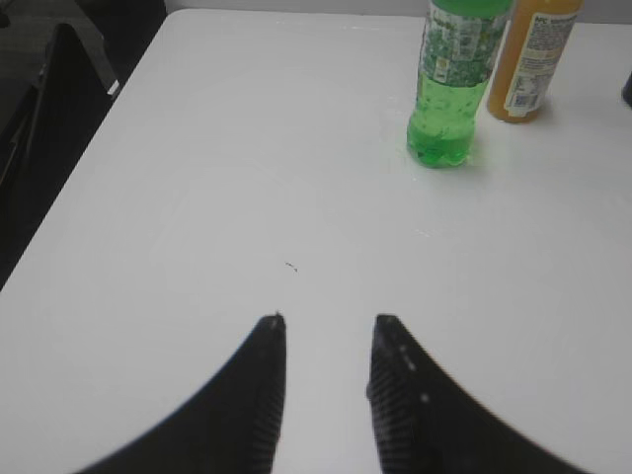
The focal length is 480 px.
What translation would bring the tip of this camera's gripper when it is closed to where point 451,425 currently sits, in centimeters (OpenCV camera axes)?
(1.8, -0.2, -4.7)

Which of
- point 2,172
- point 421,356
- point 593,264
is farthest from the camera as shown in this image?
point 2,172

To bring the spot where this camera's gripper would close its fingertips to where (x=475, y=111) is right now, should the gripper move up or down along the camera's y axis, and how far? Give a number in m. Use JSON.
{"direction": "up", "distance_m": 0.129}

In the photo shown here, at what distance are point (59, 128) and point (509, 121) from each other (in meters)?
0.55

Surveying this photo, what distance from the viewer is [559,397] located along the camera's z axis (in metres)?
0.33

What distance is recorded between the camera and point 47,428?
32.8cm

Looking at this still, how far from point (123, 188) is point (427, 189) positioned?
287 millimetres

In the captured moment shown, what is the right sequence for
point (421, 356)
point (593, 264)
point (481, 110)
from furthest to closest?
1. point (481, 110)
2. point (593, 264)
3. point (421, 356)

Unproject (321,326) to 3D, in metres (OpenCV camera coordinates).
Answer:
(0.002, 0.079, 0.368)

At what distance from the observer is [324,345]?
35.9cm

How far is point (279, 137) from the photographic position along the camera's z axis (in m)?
0.50

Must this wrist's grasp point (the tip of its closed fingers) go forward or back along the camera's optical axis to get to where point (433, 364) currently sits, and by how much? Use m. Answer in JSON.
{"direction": "back", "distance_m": 0.027}

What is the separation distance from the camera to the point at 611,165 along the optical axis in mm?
461

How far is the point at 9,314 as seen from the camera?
0.38 metres

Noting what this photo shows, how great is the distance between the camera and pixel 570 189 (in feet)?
1.46

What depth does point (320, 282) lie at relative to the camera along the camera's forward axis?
39.2 cm

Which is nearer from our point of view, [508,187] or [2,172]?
[508,187]

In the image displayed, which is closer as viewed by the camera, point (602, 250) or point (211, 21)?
point (602, 250)

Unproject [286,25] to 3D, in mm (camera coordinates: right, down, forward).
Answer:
(-42, -257, 637)

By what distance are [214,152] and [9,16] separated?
6.494ft

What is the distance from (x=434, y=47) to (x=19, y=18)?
211.1cm

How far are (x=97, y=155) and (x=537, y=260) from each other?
42.5cm

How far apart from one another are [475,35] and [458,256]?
0.561 feet

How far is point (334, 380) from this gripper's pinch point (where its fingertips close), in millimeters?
235

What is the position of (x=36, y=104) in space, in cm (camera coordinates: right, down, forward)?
(-35.6, -14.9, 61.6)

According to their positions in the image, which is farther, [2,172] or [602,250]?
[2,172]

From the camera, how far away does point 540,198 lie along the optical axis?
0.44m
